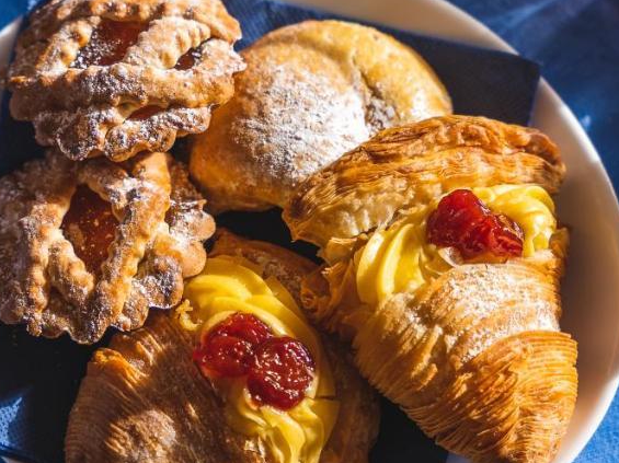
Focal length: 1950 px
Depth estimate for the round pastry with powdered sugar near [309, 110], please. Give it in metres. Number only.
0.623

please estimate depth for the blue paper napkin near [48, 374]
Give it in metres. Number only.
0.631

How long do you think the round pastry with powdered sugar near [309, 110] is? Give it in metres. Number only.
0.081

